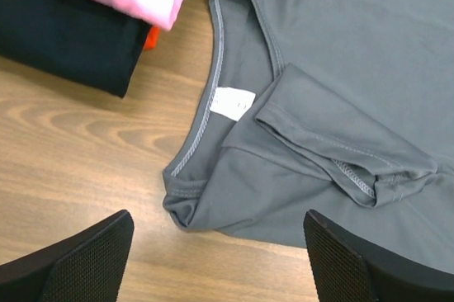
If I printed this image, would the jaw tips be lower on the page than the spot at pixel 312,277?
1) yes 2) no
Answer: 2)
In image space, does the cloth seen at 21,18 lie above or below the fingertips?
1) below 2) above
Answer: 2)
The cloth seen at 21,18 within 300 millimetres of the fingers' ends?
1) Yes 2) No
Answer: 1)
